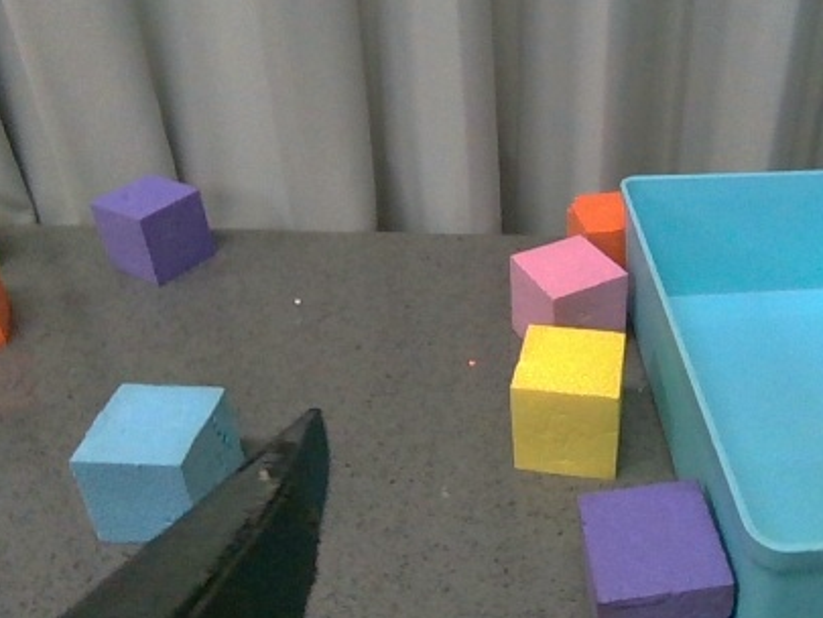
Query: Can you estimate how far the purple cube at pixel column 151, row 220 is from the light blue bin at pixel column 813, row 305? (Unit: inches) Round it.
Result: 20 inches.
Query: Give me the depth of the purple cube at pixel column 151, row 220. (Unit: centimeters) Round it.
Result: 63 centimeters.
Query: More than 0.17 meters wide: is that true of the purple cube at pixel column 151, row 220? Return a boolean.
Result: False
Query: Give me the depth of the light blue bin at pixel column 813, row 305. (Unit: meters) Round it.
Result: 0.61 meters.
